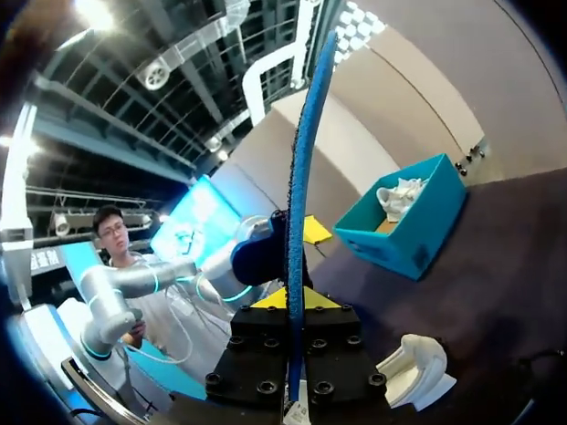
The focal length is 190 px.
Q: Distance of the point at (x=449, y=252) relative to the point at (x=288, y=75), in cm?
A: Roughly 605.4 centimeters.
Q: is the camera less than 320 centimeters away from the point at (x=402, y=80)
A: Yes.
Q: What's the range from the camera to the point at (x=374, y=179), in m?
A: 1.718 meters or so.
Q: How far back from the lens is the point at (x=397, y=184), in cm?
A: Around 59.7 centimeters.
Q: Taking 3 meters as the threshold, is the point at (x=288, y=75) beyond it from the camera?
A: Yes.
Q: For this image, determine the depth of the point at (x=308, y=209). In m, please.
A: The depth is 1.874 meters.
